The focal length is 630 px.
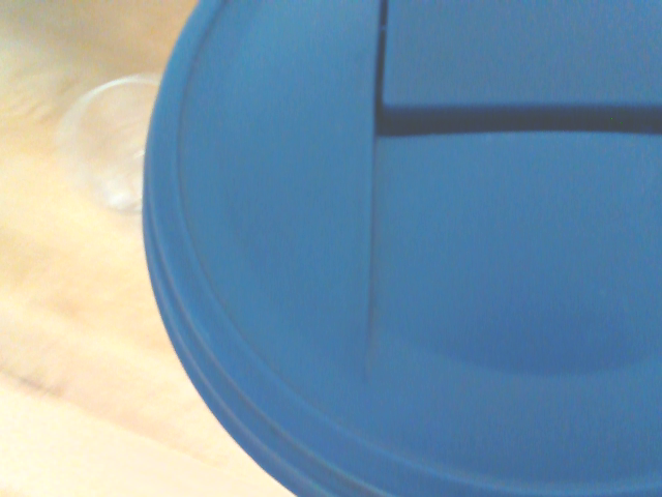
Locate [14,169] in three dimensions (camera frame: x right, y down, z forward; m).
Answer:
(-0.230, -0.053, 0.459)

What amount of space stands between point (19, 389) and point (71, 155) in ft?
0.558

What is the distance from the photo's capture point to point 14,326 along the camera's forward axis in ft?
1.391

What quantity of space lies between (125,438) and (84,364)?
0.056 meters

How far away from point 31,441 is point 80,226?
0.147 metres

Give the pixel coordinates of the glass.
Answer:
(104, 155)

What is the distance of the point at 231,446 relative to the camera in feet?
1.362

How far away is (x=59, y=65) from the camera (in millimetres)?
490

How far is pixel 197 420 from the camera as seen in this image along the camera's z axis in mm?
417

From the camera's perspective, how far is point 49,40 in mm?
496

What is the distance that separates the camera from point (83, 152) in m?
0.470

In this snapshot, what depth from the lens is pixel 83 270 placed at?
441 mm

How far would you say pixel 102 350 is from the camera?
0.424 meters

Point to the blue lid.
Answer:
[414,260]

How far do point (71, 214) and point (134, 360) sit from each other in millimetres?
117

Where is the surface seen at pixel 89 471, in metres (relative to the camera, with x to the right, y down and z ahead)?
(-0.153, 0.144, 0.400)
